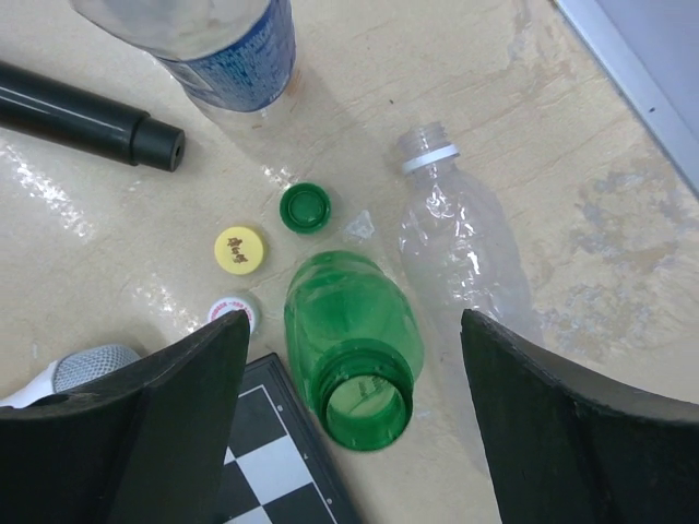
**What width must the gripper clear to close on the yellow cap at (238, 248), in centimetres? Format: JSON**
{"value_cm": 2.9}

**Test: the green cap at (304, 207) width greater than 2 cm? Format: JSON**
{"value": true}

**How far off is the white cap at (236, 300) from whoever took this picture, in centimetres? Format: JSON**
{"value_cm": 25.9}

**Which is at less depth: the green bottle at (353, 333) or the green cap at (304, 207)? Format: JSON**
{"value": "green bottle"}

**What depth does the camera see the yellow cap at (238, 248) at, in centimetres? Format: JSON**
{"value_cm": 25.3}

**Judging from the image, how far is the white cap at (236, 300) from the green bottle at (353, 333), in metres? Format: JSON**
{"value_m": 0.133}

